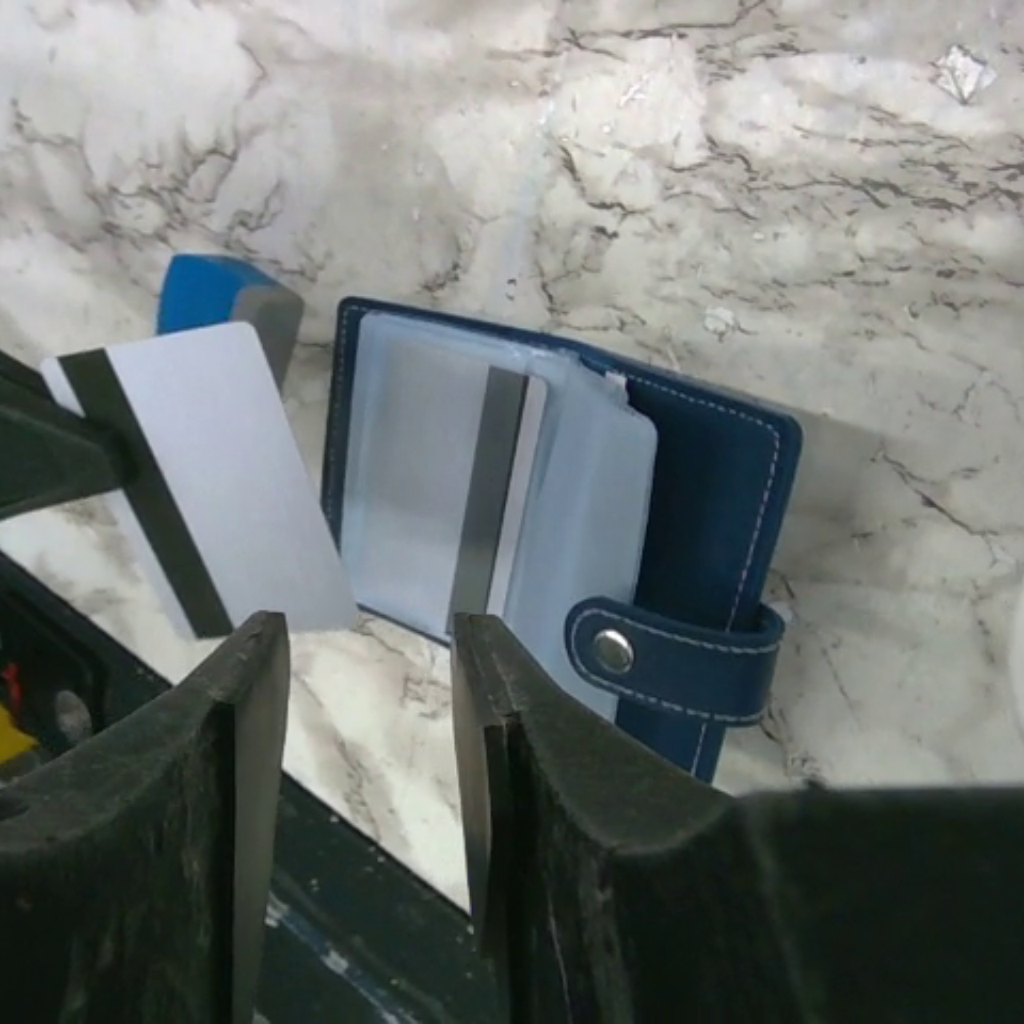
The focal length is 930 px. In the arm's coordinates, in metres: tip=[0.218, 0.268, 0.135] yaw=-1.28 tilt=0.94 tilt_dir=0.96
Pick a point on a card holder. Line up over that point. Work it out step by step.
Card holder: at (668, 641)
Going straight down, the gripper lands at: (596, 551)
Offset right in the picture ≈ 0.021 m
Offset up in the picture ≈ -0.015 m
Picture right, in the arm's axes = (cos(yaw), sin(yaw)) = (cos(-1.28), sin(-1.28)) = (0.287, -0.958)
Picture up, in the arm's axes = (-sin(yaw), cos(yaw)) = (0.958, 0.287)
Move = offset right × picture right + offset up × picture up = 0.021 × (0.287, -0.958) + (-0.015) × (0.958, 0.287) = (-0.008, -0.024) m
New position = tip + move = (0.218, 0.268) + (-0.008, -0.024) = (0.210, 0.244) m
Distance to move = √((-0.008)² + (-0.024)²) = 0.025 m
Lined up to begin with (within 0.02 m)? 0.025 ≥ 0.02, so no
